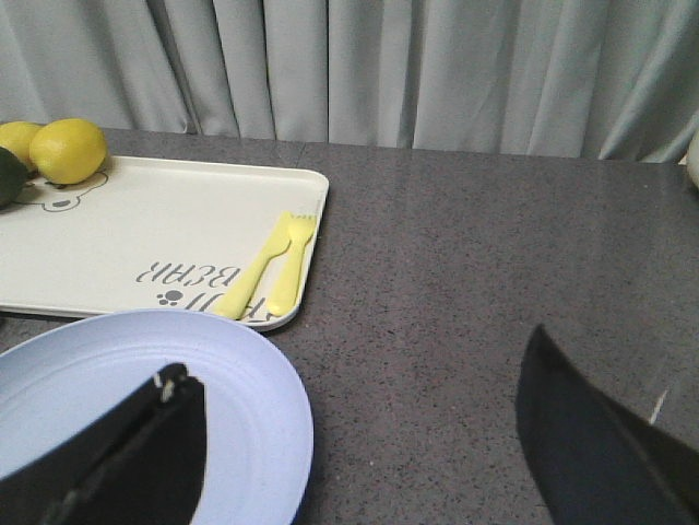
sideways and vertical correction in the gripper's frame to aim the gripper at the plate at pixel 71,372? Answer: Left 18.9 centimeters, then down 13.4 centimeters.
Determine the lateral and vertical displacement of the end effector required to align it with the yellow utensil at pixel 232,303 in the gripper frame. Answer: Left 9.6 centimeters, then down 11.9 centimeters.
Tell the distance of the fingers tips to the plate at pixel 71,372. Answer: 31.5 centimeters.
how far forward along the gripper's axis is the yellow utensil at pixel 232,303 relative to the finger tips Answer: 28.8 centimeters.
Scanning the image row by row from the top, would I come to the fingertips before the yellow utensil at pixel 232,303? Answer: No.
